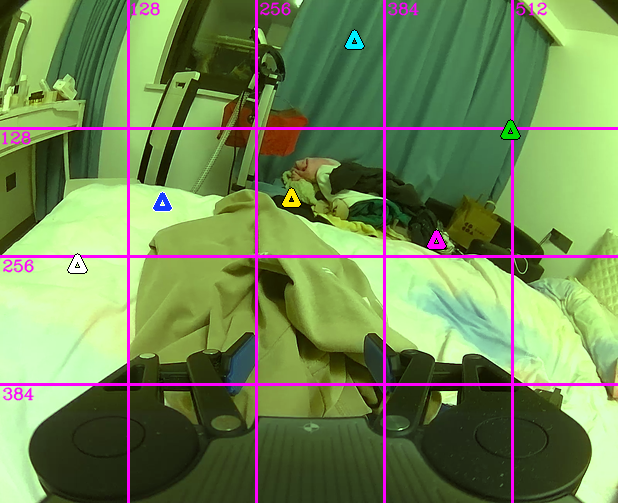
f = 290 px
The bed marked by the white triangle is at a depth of two hundred fifty-six millimetres.
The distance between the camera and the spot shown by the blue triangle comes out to four hundred twenty-seven millimetres.
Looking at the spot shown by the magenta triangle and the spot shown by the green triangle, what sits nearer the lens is the spot shown by the magenta triangle.
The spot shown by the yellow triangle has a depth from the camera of one thousand two hundred seventy millimetres.
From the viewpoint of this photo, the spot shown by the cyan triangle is one thousand one hundred thirty millimetres away.
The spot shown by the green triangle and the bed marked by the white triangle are two thousand three hundred thirty-nine millimetres apart.
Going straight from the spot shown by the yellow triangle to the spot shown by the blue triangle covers eight hundred eighty-four millimetres.
